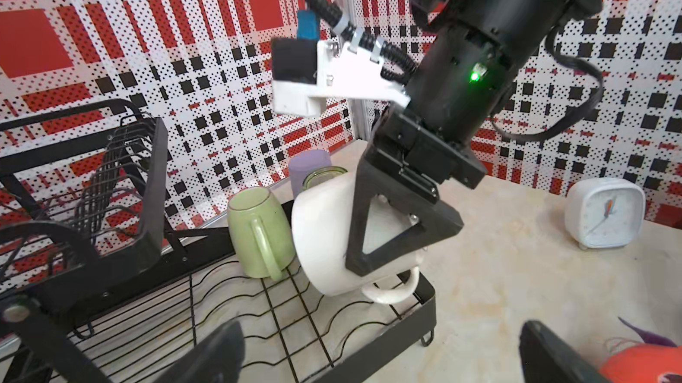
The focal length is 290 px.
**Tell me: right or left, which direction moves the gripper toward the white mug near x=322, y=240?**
left

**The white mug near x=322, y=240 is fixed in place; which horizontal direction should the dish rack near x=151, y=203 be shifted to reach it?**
right

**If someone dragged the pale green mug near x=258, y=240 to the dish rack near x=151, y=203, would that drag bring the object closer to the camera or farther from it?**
closer

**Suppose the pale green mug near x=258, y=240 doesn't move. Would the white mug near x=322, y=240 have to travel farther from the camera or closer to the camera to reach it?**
farther

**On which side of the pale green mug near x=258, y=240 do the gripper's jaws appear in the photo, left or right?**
right

